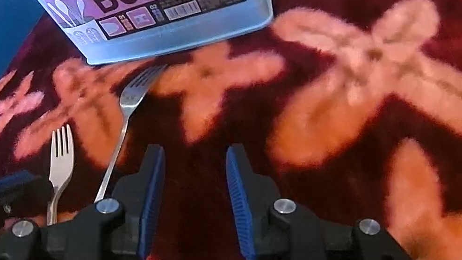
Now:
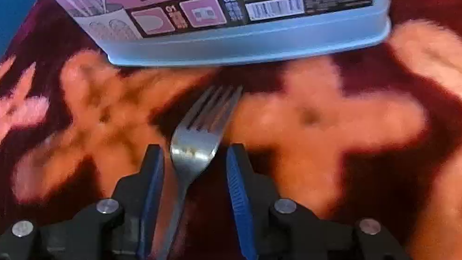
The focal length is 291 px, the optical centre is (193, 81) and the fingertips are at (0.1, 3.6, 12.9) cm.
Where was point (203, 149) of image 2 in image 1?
[138, 96]
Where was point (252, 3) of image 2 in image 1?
[167, 8]
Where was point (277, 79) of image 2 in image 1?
[190, 56]
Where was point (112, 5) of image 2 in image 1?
[87, 17]
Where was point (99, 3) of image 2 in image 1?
[79, 16]
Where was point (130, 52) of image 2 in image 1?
[100, 52]
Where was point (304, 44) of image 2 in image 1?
[209, 33]
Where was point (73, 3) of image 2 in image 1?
[63, 18]
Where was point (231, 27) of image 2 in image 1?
[159, 26]
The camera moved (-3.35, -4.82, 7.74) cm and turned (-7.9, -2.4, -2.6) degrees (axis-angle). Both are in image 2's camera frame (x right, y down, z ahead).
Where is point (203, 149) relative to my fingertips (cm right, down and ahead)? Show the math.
In image 1: (138, 96)
Lens distortion: small
Corrected for the turn = (138, 96) rotated by (7.9, 2.4, 2.6) degrees = (151, 54)
Shift in y = 54 - 149 = -95 px
Pixels from centre = 54 - 81 = -27 px
Depth = (focal length * move down - pixels from centre * move ahead) / shift = (291 * (-4.82) - (-27) * 7.74) / (-95) = (-1402.62 - (-208.98)) / (-95) = -1193.64 / (-95) = 12.6 cm
Right of the camera = (x - centre x) * depth / focal length = (203 - 193) * 12.6 / 291 = 0.4 cm
Down from the camera = (y - centre y) * depth / focal length = (149 - 81) * 12.6 / 291 = 2.9 cm
Offset = (right, down, depth) - fingertips = (0.4, 2.9, 12.6) - (0.1, 3.6, 12.9) = (0.3, -0.7, -0.3) cm
Between the fingers? yes
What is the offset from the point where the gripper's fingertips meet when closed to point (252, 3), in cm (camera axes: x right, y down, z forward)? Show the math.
In image 1: (167, 8)
Lens distortion: small
Corrected for the turn = (167, 8) rotated by (7.9, 2.4, 2.6) degrees = (183, -37)
Shift in x = 183 - 252 = -69 px
Pixels from centre = 183 - 193 = -10 px
Depth = (focal length * move right - pixels from centre * move ahead) / shift = (291 * (-3.35) - (-10) * 7.74) / (-69) = (-974.85 - (-77.4)) / (-69) = -897.45 / (-69) = 13.0 cm
Right of the camera: about 2.7 cm
Down from the camera: about -3.7 cm
Offset = (right, down, depth) - fingertips = (2.7, -3.7, 13.0) - (0.1, 3.6, 12.9) = (2.6, -7.3, 0.1) cm
Between the fingers? no
